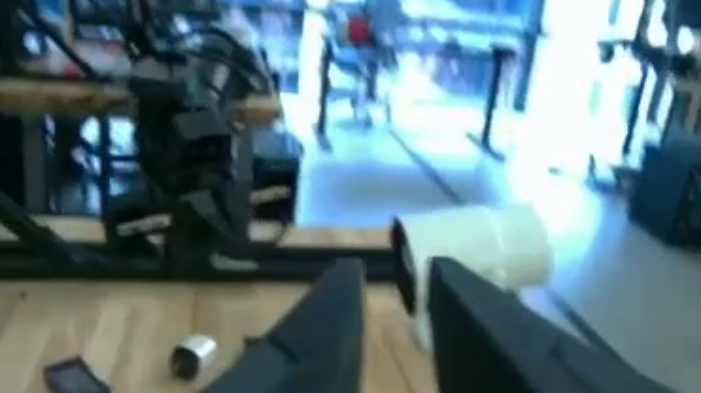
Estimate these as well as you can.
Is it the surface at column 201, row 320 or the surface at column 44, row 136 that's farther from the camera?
surface at column 44, row 136
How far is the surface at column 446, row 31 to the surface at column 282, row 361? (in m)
4.63
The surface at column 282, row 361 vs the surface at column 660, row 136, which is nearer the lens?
surface at column 282, row 361
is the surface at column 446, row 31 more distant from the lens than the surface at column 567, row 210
Yes
